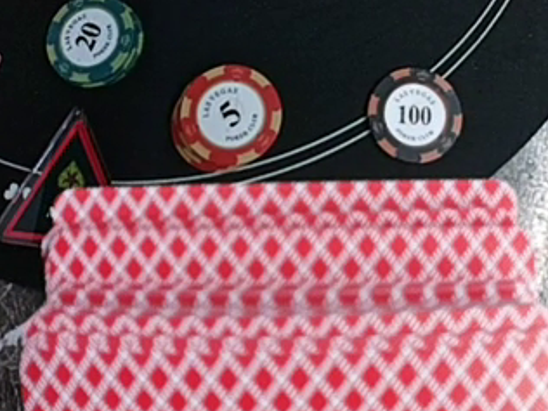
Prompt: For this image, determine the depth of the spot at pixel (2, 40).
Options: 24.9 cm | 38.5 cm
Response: 24.9 cm

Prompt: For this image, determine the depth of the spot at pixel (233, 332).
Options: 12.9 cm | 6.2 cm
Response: 6.2 cm

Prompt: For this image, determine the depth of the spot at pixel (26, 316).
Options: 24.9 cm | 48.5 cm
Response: 24.9 cm

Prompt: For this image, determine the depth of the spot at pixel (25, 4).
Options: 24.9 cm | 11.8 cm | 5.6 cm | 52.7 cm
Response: 24.9 cm

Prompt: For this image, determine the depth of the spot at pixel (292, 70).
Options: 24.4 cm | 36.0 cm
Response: 24.4 cm

